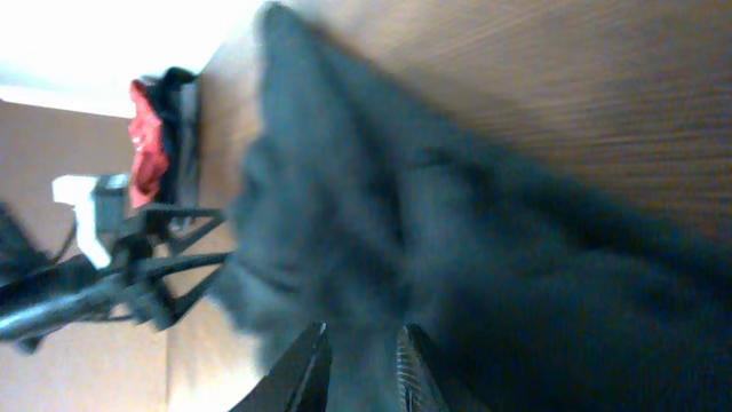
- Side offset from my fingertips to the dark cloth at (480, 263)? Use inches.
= right 1.5
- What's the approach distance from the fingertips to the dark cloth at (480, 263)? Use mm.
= 30
